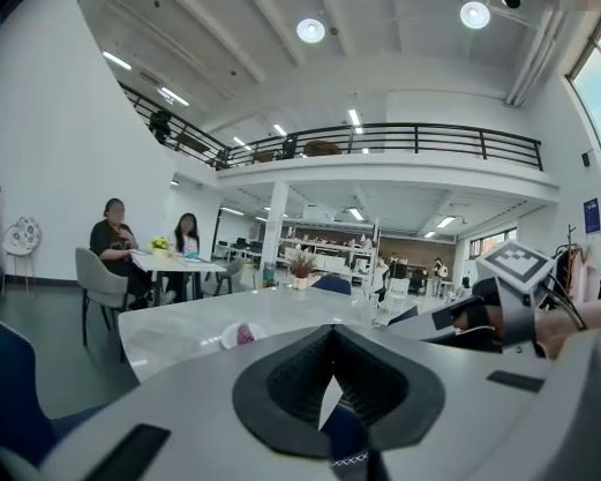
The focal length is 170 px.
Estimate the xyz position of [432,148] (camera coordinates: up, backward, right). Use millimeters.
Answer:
(1684, -2373, 2289)

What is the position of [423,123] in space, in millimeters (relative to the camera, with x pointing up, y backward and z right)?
(2238, -2428, 2242)

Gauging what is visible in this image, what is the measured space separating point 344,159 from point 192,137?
4.11 m

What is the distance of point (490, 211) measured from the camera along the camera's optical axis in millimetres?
2868

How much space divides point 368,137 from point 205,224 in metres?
5.55

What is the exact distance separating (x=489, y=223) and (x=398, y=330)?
612.8 cm

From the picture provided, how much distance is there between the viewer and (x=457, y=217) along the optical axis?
3.30 metres

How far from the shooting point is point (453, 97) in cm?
224.0

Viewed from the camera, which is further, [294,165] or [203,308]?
[294,165]

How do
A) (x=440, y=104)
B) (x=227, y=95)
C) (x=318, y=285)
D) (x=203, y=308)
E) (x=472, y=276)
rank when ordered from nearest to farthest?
(x=203, y=308) < (x=318, y=285) < (x=440, y=104) < (x=472, y=276) < (x=227, y=95)

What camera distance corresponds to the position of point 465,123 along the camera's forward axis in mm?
2128

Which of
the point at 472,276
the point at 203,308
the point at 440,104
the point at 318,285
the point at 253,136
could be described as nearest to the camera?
the point at 203,308

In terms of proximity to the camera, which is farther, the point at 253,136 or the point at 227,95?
the point at 253,136

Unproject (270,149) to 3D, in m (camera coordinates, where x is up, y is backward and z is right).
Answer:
(2.486, -4.525, -0.871)

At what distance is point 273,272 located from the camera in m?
3.34

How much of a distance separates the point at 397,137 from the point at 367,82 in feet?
6.53

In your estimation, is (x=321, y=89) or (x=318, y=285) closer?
(x=318, y=285)

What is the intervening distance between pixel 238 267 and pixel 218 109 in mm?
7025

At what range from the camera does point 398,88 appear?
2906 mm

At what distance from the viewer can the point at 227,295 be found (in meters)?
0.88

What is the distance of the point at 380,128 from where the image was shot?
3.04 meters

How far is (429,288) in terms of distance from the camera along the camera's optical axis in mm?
5507

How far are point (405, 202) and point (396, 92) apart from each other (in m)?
2.71
